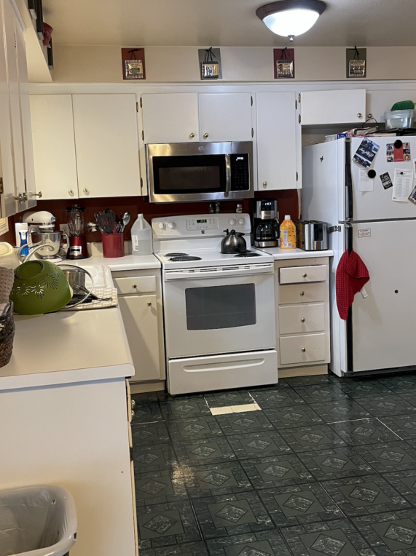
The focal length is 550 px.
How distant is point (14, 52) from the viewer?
6.17ft

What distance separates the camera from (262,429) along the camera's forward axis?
3.17m

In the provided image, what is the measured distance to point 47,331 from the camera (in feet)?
6.48

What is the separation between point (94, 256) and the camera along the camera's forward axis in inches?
158

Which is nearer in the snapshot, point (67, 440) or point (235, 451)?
point (67, 440)

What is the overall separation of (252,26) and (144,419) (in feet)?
8.23

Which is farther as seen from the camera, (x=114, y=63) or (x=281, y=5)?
(x=114, y=63)

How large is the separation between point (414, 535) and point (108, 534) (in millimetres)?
1274

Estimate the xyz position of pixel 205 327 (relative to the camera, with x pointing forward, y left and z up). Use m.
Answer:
(3.67, 0.02, -0.33)

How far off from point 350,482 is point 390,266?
167 cm

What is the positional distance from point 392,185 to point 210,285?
1.40 metres

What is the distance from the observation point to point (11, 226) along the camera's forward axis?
3.88 metres

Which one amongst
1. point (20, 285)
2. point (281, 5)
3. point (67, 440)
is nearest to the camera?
point (67, 440)

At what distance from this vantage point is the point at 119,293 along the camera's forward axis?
3590 mm

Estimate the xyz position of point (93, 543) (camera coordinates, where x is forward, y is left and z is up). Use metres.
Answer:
(1.61, 0.33, -0.76)

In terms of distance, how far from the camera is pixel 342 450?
2903 millimetres

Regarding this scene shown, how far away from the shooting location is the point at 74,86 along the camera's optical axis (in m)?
3.66

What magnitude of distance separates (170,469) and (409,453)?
121 cm

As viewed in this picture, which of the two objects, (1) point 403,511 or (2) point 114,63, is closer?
(1) point 403,511

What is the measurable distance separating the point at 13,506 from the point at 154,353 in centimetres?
226

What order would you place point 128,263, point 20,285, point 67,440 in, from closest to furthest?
1. point 67,440
2. point 20,285
3. point 128,263

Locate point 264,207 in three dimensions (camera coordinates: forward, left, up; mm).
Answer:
(4104, -426, 530)

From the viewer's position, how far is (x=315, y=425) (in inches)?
126
